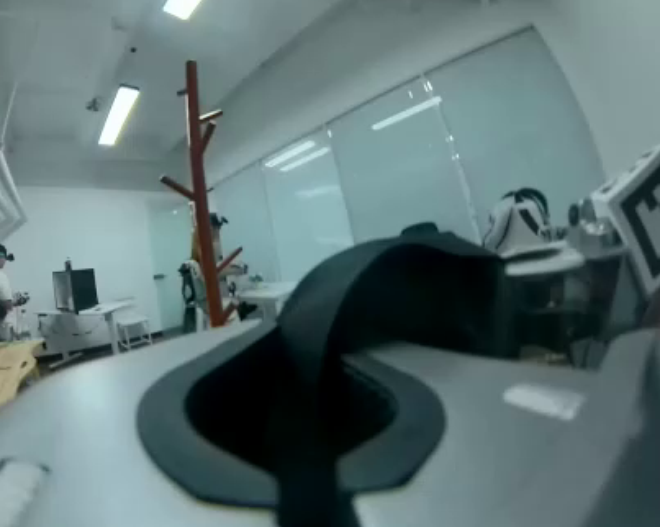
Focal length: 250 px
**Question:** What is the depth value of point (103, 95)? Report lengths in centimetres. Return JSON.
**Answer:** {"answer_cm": 175.8}

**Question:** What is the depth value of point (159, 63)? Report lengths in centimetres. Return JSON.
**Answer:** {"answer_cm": 173.1}

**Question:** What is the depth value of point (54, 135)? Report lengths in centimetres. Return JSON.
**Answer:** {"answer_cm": 188.4}

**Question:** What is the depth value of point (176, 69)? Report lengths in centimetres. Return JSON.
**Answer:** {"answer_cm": 194.7}

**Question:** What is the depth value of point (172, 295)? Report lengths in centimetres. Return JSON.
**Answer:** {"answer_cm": 388.5}

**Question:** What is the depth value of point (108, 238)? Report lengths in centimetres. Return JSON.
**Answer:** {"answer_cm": 300.3}

